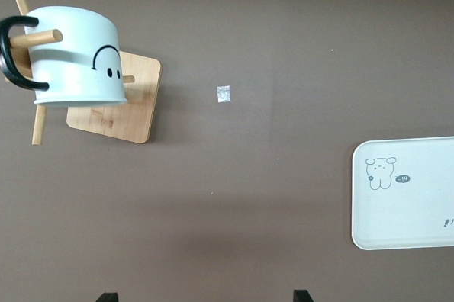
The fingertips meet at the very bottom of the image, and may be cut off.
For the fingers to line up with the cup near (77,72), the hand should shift five inches to the left.
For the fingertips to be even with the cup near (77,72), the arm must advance five inches.
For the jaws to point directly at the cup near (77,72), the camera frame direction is up.
